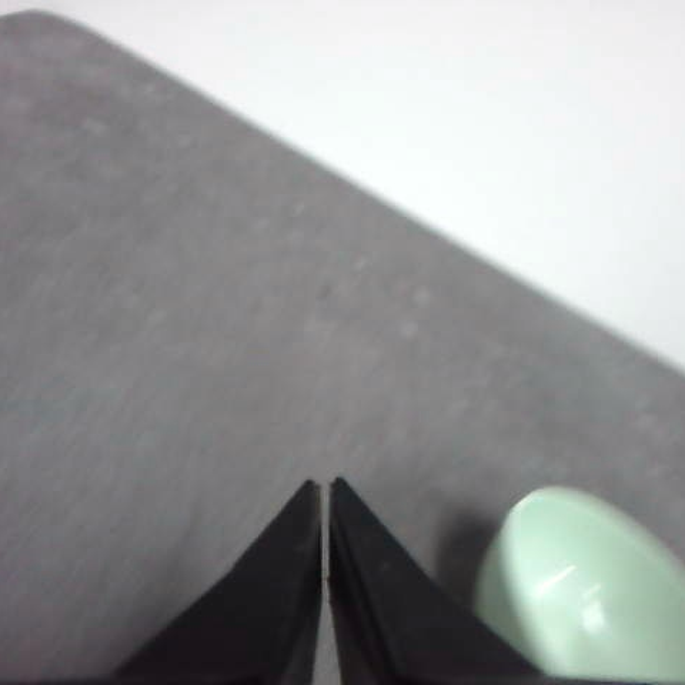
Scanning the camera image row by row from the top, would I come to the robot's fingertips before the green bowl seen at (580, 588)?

yes

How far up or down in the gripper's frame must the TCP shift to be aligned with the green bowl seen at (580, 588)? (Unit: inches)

down 6.6

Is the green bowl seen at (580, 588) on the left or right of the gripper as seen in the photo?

right

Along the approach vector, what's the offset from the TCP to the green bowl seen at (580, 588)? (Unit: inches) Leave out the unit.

6.7

